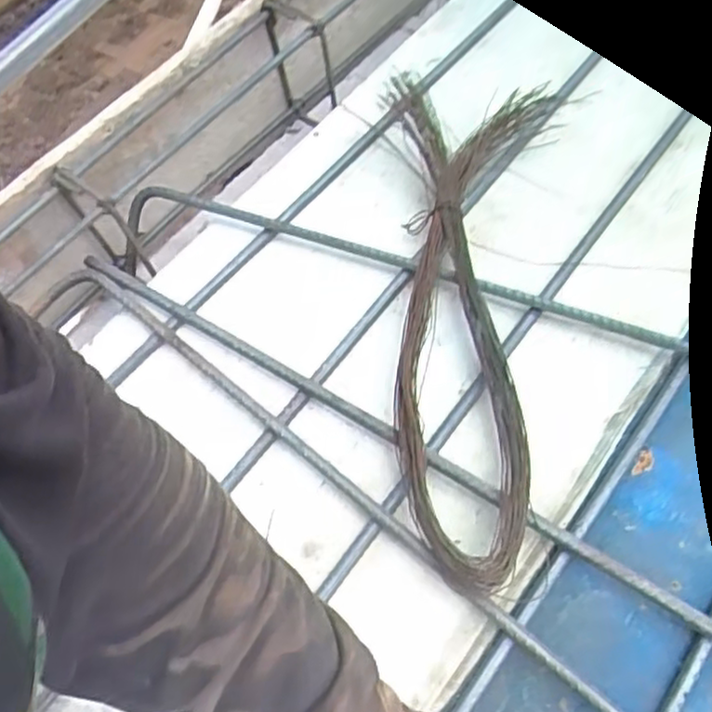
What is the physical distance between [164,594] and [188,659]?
31 millimetres

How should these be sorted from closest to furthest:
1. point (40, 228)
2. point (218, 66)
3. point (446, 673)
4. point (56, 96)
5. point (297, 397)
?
point (446, 673), point (297, 397), point (40, 228), point (218, 66), point (56, 96)

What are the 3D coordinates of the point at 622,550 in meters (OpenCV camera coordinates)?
(0.183, 0.134, 0.505)

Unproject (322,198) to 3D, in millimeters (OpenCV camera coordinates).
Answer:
(-31, -144, 672)

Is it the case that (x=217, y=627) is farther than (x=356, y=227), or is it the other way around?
(x=356, y=227)

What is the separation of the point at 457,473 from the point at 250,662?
0.23 meters

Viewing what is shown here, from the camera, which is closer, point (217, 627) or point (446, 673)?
point (217, 627)

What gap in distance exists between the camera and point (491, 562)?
17.93 inches

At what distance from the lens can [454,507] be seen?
1.719 ft

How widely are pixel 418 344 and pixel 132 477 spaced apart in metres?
0.30

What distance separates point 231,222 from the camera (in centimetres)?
64.5

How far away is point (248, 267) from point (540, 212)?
0.26 metres

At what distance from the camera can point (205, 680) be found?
0.32m

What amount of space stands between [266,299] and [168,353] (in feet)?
0.37

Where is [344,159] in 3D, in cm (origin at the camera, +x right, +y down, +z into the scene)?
(-1.1, -18.5, 69.3)

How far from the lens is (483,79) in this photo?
786 mm

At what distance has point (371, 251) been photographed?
612mm

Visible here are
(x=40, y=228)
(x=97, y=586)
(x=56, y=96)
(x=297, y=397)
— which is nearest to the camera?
(x=97, y=586)

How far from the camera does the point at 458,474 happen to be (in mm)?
515

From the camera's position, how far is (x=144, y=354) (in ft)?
1.95

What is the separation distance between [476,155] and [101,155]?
32.9cm

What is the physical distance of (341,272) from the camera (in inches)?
24.73

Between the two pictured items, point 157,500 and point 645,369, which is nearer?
point 157,500
